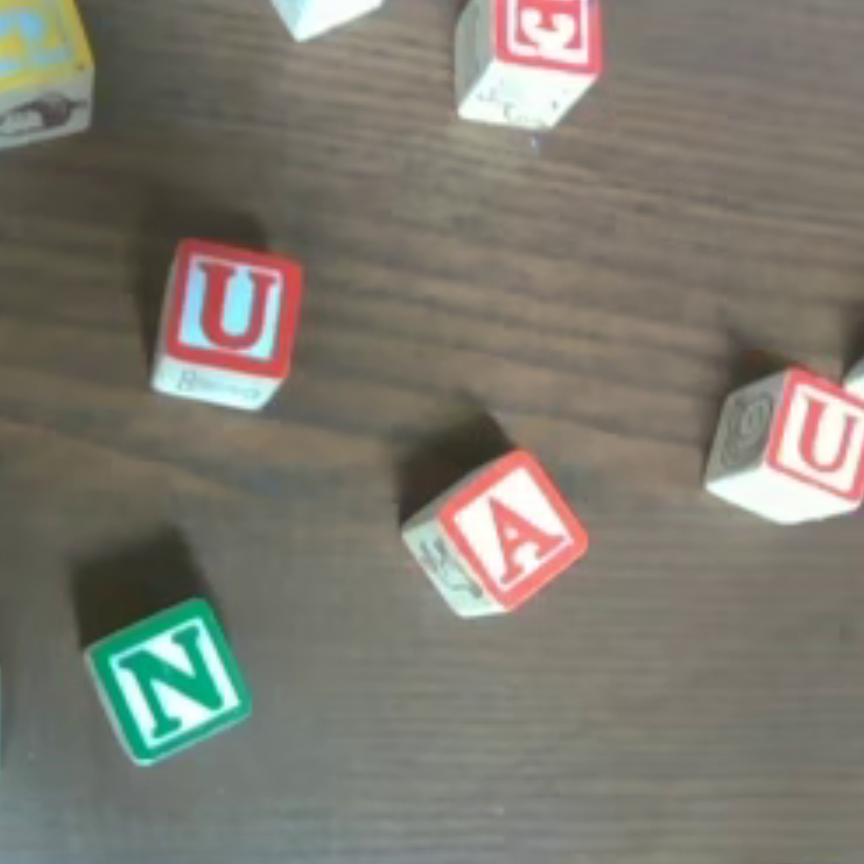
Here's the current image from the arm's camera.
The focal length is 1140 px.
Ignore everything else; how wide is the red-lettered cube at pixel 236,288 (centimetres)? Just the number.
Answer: 3.1
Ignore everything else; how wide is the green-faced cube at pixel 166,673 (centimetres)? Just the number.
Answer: 3.1
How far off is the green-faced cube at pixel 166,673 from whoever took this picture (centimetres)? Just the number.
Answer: 25.4
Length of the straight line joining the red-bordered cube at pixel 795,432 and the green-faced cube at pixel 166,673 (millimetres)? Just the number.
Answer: 176
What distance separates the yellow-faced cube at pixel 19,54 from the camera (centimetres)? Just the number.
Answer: 26.6
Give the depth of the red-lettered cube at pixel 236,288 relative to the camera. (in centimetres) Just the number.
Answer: 26.9
